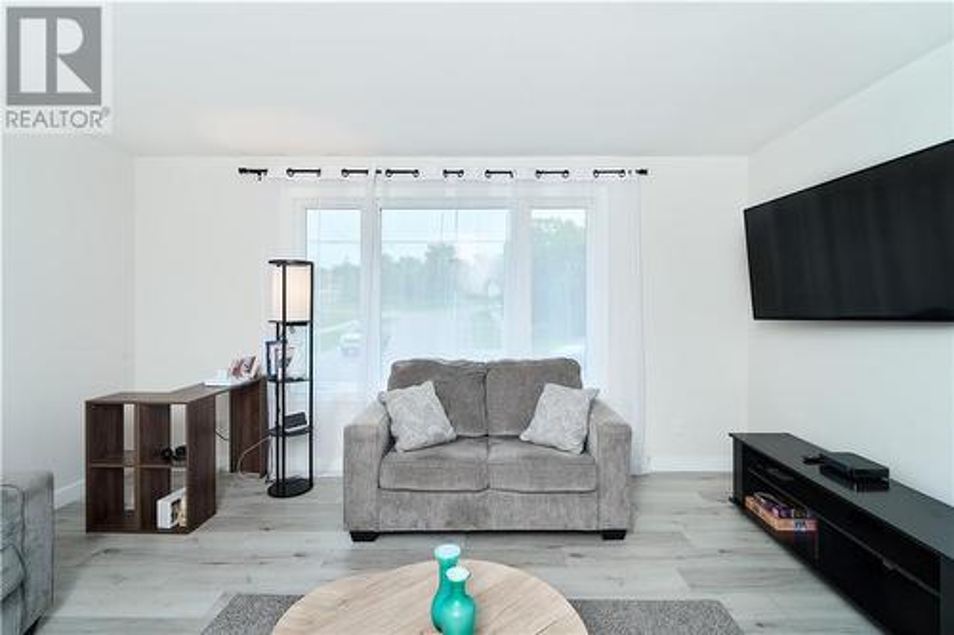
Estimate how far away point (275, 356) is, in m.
3.331
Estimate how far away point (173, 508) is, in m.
2.713
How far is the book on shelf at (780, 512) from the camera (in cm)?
254.5
